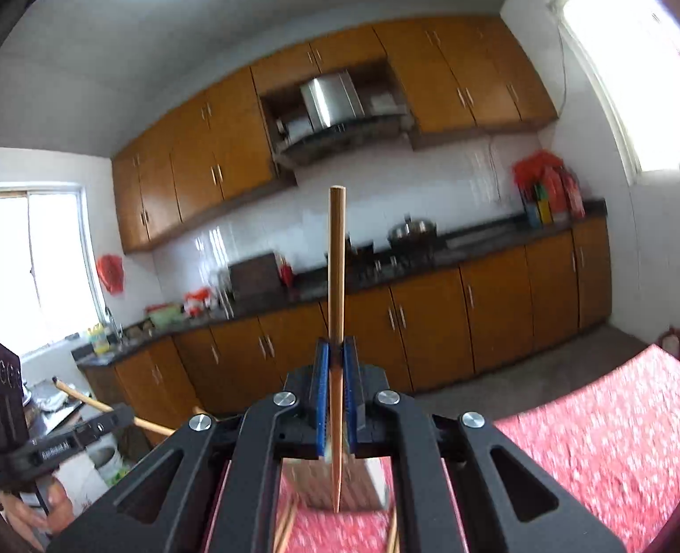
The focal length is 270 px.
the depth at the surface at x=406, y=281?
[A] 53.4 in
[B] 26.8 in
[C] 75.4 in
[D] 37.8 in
[A] 53.4 in

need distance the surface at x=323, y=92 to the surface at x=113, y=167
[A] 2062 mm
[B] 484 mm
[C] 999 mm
[A] 2062 mm

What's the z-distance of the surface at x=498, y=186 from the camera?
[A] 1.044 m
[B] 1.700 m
[B] 1.700 m

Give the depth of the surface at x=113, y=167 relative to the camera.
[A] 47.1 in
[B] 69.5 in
[B] 69.5 in

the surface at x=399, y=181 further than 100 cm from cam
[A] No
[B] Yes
[B] Yes

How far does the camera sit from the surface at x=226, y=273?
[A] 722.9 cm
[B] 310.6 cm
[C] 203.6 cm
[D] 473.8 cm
[C] 203.6 cm

